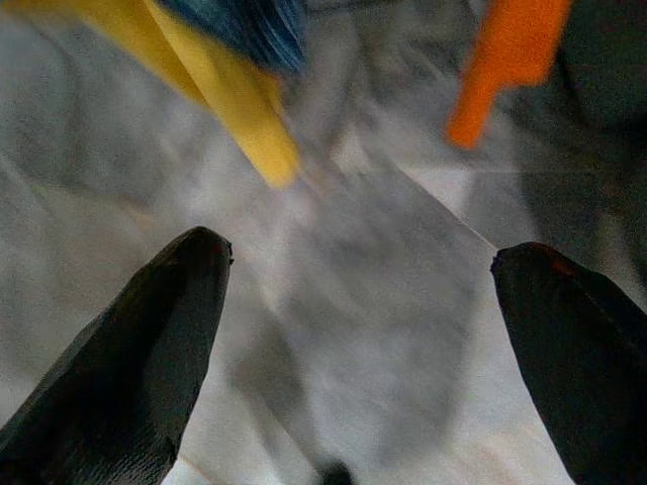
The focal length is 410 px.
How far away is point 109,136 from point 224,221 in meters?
0.328

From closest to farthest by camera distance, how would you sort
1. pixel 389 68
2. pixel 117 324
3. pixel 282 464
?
1. pixel 117 324
2. pixel 282 464
3. pixel 389 68

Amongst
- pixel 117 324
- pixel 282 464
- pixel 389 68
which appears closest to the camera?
pixel 117 324

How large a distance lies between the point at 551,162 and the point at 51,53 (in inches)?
40.99

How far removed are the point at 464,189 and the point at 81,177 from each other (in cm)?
70.6

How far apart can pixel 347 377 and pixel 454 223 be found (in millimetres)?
300

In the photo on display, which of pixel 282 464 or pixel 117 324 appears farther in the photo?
pixel 282 464

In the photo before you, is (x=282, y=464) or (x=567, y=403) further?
(x=282, y=464)

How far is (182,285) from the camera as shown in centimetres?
7.3

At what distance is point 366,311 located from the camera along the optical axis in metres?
0.629

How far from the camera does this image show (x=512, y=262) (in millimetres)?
93

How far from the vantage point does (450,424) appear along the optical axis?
57.7cm

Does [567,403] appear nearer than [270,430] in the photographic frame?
Yes

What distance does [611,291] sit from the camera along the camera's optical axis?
7.3 centimetres

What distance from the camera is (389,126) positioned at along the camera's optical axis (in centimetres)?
74.6

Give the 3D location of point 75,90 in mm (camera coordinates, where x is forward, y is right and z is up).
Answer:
(847, -512, 302)

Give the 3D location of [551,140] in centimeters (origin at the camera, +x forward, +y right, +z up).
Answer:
(77.4, 43.3, 18.1)

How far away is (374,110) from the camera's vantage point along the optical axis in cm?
76.2

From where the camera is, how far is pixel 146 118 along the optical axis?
0.807 meters

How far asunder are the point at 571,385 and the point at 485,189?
679mm

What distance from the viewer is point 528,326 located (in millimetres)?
86

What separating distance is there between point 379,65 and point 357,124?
156mm

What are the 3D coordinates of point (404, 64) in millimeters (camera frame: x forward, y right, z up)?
(810, 162, 341)
